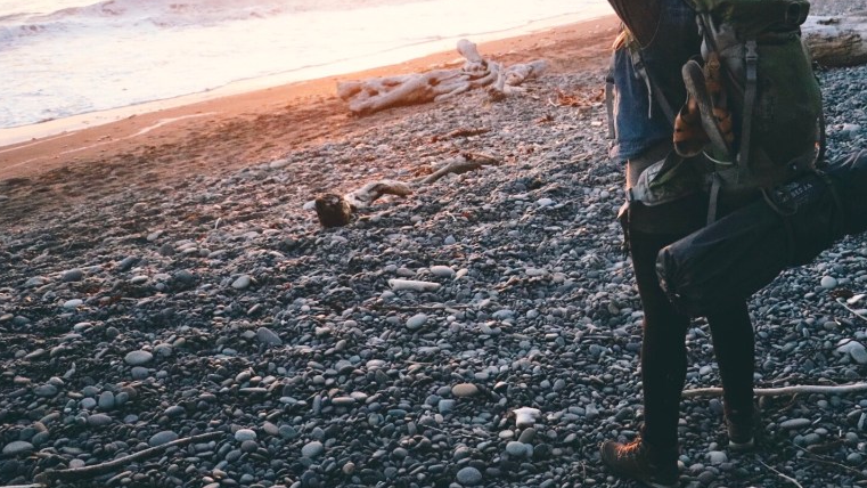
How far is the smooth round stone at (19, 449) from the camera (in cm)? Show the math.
Opposite edges: (2, 450), (33, 445)
Physical span ~ 17.4 cm
Apparent span = sqrt((33 - 2)**2 + (450 - 445)**2) = 31 px
Focal length ~ 720 px
Distance from the camera = focal length * physical span / apparent span = 720 * 17.4 / 31 = 404.1 cm
